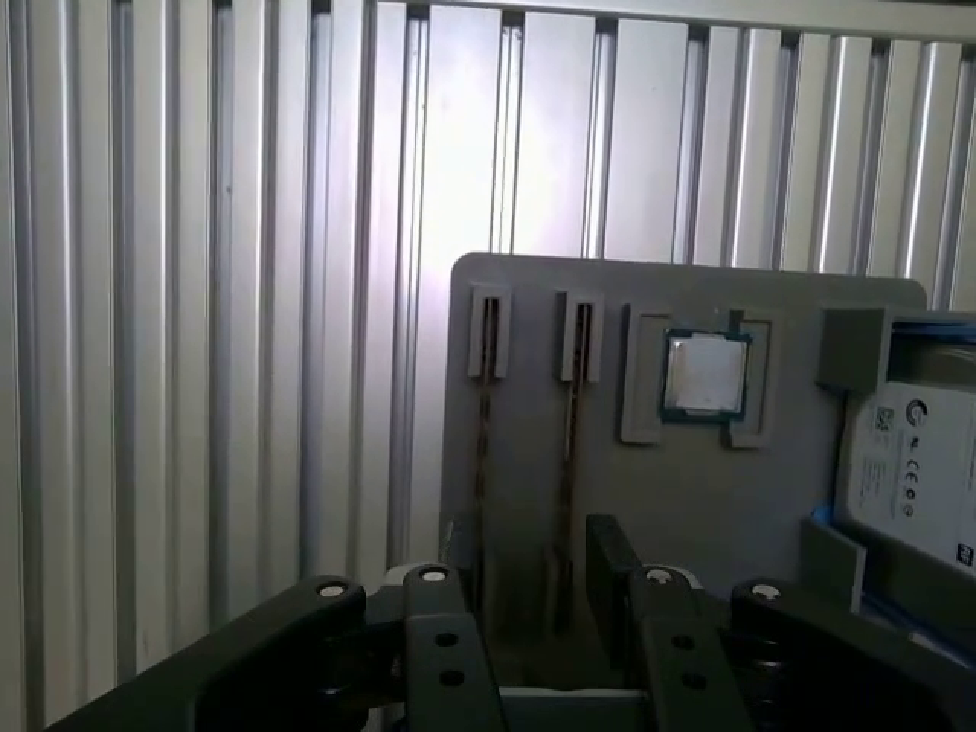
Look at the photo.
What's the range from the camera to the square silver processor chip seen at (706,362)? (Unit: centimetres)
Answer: Somewhere near 24.4 cm.
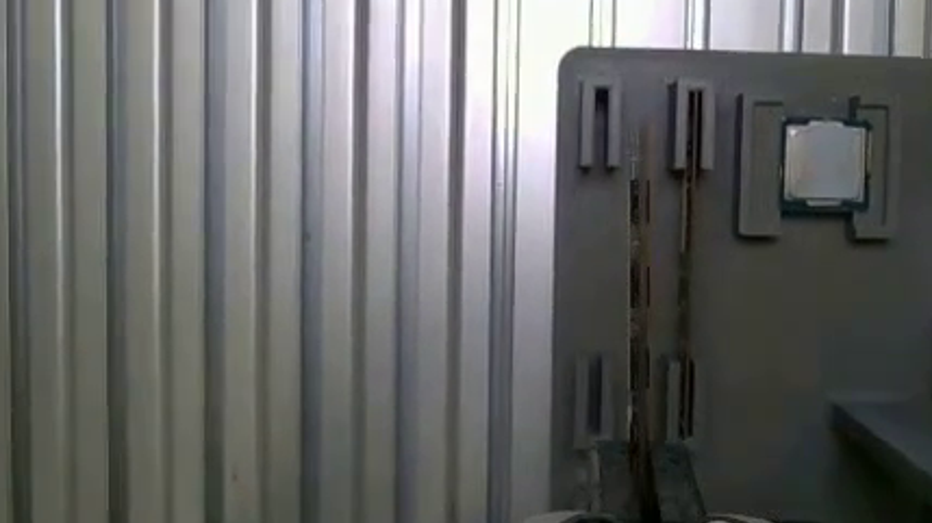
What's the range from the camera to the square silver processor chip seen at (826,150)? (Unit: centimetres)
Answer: Somewhere near 33.6 cm.
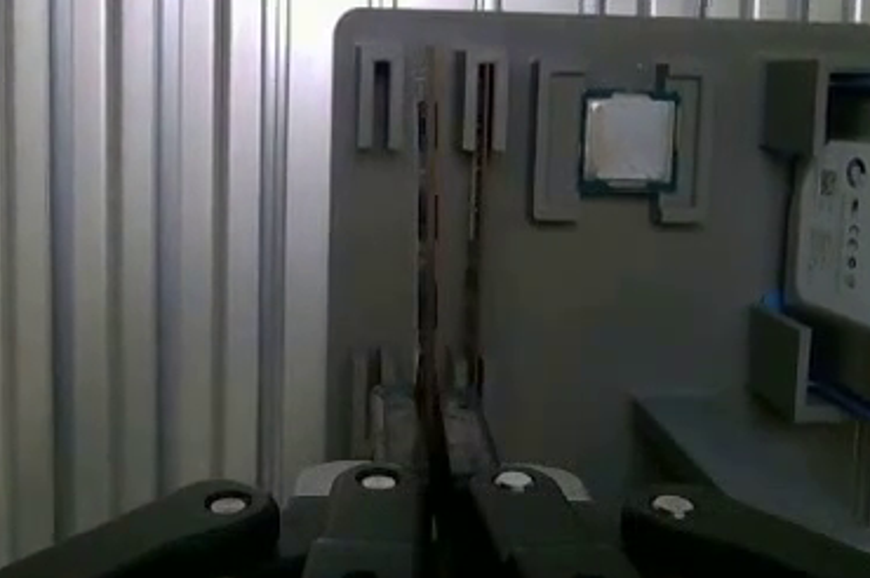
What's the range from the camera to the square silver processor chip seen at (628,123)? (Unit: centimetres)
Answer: Somewhere near 32.9 cm.
